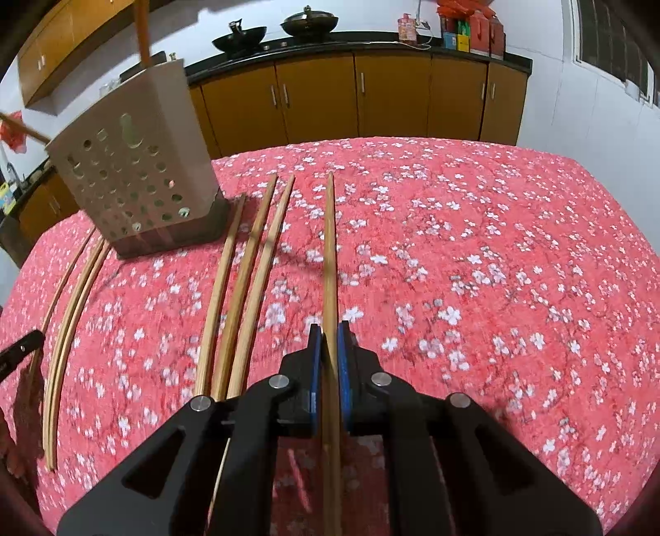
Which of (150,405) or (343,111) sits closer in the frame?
(150,405)

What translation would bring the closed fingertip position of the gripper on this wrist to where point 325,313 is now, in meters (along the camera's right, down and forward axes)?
(-0.003, -0.012, 0.008)

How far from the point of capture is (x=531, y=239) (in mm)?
161

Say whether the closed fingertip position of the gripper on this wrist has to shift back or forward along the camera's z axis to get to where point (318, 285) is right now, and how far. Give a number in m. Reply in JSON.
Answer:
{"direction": "forward", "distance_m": 0.022}

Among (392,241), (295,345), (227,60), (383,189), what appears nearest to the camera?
(295,345)

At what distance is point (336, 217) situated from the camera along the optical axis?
0.629 ft

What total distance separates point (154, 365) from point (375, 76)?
1343 mm

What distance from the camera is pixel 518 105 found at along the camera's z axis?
1.031 m

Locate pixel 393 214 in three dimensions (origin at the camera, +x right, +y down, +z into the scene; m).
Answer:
(0.049, -0.041, 0.189)

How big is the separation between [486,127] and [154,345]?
1.763m

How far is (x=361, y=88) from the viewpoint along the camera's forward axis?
1.015 m

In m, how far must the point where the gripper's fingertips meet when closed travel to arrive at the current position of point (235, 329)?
0.055

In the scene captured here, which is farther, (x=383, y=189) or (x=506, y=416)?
(x=383, y=189)

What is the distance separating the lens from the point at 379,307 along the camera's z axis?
13.7cm

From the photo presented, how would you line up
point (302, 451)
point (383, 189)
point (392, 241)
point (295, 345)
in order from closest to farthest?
point (302, 451) → point (295, 345) → point (392, 241) → point (383, 189)

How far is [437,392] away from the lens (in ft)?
0.336

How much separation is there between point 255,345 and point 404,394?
87mm

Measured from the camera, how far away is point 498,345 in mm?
112

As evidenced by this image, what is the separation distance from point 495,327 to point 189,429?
0.148 metres

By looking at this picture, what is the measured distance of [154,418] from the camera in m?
0.098

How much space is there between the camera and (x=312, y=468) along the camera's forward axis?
0.282ft

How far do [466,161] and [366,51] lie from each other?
1.080m

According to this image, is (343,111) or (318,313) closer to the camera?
(318,313)

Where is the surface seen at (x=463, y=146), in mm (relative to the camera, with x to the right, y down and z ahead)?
(178, -161, 277)

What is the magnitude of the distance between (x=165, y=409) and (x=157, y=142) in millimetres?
159

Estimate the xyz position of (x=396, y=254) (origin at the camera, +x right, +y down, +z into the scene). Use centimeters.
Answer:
(4.4, -0.9, 16.2)

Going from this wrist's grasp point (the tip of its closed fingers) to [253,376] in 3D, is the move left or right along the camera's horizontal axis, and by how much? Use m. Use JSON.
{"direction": "left", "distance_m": 0.039}
